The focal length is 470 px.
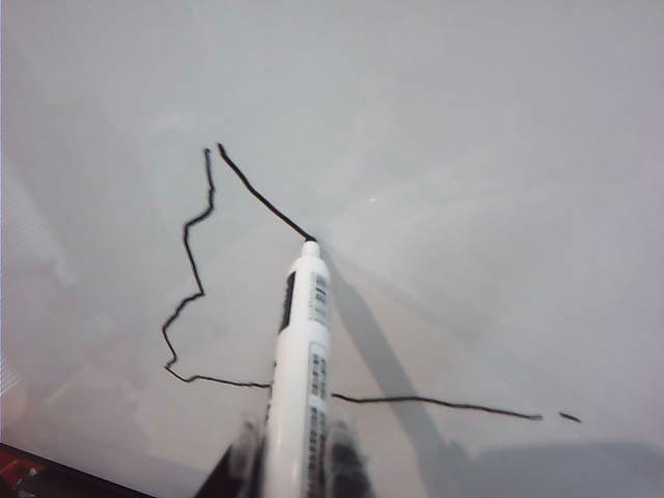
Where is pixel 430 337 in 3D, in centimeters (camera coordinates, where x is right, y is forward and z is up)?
(3.6, 18.4, -3.5)

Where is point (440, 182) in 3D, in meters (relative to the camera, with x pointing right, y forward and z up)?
(0.032, 0.149, 0.021)

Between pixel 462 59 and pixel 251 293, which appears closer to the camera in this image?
pixel 462 59

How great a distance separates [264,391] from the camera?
0.260 m

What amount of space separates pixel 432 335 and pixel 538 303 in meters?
0.043

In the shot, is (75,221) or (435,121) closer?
(435,121)

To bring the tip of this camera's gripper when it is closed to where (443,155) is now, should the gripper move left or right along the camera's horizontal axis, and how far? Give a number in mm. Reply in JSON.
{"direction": "right", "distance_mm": 41}

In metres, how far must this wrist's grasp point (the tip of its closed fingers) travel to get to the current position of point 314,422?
0.005

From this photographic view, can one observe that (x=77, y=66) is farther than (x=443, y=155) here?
Yes

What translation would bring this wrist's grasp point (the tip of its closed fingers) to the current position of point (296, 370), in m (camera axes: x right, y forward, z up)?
(-0.001, 0.011, 0.009)

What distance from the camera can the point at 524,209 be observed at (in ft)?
0.465

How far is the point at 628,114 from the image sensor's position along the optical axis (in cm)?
11.8

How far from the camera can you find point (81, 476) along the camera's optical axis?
54.3 cm

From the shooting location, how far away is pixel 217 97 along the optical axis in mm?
170

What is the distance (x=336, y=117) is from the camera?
0.153 m

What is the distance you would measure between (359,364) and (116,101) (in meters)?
0.152

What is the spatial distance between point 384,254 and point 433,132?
0.050 metres

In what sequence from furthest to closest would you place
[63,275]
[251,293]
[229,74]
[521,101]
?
1. [63,275]
2. [251,293]
3. [229,74]
4. [521,101]

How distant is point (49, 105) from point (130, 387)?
0.697 ft

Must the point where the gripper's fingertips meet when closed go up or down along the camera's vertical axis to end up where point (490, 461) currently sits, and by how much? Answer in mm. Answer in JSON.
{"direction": "down", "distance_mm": 55}

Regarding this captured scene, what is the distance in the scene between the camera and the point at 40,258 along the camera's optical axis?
305mm

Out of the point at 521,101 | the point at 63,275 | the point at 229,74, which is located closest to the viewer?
the point at 521,101

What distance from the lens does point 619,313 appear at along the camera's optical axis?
0.477 feet

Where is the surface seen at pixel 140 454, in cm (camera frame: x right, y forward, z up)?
(-17.3, 41.5, -18.2)

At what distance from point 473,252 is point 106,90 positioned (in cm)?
16.0

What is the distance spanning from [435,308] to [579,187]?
2.60 inches

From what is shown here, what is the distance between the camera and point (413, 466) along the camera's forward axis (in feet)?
0.757
